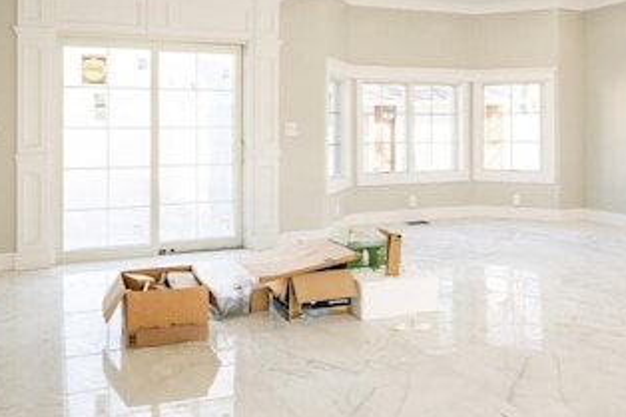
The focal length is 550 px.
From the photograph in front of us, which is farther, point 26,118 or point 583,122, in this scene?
point 583,122

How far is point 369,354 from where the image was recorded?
3.21 m

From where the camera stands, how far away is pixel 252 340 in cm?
331

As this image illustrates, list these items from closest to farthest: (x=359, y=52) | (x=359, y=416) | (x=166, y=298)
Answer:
(x=359, y=416) < (x=166, y=298) < (x=359, y=52)

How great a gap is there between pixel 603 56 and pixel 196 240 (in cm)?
546

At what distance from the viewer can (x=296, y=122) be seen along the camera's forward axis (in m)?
5.63

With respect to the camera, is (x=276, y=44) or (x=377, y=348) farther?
(x=276, y=44)

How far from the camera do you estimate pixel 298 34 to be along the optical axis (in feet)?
18.2

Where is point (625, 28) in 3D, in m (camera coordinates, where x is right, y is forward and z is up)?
(3.63, 6.90, 2.18)

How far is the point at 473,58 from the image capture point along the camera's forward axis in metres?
7.36

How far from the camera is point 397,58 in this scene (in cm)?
691

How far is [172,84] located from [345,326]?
282cm

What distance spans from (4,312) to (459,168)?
5800 mm

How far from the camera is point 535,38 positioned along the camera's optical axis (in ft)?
23.5

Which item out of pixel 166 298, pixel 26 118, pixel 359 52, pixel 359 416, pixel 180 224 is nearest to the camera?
pixel 359 416

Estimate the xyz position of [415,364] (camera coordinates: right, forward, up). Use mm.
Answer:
(497, 3115, -775)

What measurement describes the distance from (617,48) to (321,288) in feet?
17.9

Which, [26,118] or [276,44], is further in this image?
[276,44]

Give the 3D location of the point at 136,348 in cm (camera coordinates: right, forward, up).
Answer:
(-101, 310, -77)

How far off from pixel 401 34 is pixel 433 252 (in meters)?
2.88

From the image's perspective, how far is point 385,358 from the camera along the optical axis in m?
3.17

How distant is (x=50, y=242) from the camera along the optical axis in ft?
15.2

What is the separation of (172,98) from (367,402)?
11.2 ft
